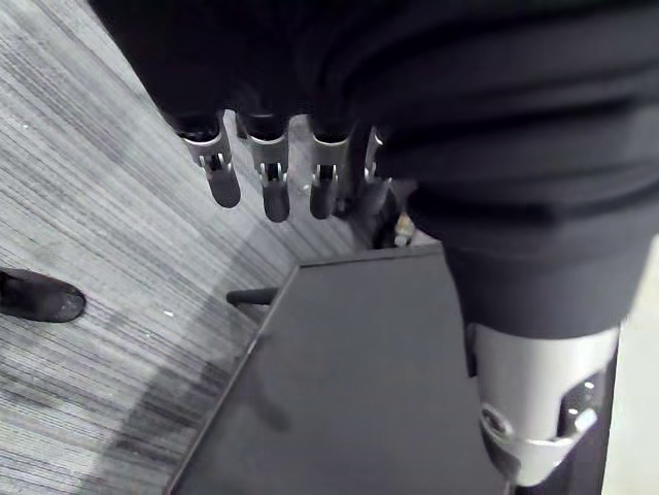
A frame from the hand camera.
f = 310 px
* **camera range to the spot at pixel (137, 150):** 22.3 inches
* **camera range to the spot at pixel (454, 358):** 9.8 inches
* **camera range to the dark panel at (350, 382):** 11.8 inches
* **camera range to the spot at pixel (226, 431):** 14.8 inches
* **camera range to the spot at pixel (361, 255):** 16.7 inches
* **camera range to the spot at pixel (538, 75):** 1.6 inches
